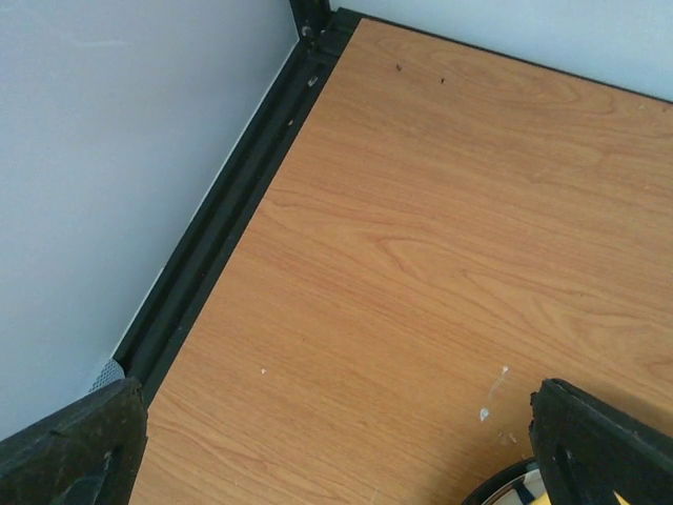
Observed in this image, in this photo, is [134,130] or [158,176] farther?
[158,176]

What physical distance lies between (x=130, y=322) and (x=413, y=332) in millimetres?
255

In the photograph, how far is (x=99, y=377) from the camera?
0.361 meters

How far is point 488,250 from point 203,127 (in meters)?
0.263

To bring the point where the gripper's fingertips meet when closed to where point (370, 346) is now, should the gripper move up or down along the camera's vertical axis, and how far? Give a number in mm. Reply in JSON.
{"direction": "down", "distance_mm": 34}

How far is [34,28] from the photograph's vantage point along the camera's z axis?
21.1 cm

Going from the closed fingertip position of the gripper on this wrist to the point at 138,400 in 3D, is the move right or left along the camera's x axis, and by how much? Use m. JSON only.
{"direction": "left", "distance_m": 0.045}

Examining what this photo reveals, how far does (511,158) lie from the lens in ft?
1.092

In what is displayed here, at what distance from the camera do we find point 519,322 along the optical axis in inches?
11.64

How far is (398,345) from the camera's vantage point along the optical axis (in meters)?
0.302

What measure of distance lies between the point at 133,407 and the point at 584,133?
0.371 metres

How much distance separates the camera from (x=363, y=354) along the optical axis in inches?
11.92

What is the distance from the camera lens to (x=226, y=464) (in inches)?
11.48

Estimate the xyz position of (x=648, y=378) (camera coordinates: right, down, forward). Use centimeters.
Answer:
(21.3, 8.4, 27.5)

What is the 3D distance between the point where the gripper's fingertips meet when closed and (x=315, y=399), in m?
0.215

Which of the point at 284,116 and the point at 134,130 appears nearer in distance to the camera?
the point at 134,130

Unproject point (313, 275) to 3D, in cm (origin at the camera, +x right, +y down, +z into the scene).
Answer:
(-1.5, 1.7, 32.5)

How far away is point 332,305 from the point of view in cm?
31.6

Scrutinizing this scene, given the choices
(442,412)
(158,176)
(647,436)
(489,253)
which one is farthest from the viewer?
(158,176)

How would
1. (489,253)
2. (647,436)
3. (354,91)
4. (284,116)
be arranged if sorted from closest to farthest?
1. (647,436)
2. (489,253)
3. (354,91)
4. (284,116)

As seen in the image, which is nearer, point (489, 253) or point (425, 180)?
point (489, 253)

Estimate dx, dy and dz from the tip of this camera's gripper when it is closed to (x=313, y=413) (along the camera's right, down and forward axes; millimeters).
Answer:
(-15, 80, 200)

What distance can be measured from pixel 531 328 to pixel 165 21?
13.25 inches

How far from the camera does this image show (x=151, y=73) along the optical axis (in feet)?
0.953

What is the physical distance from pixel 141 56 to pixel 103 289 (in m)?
0.180

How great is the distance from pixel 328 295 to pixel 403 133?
153 millimetres

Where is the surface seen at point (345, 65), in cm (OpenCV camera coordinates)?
(1.1, -17.4, 37.9)
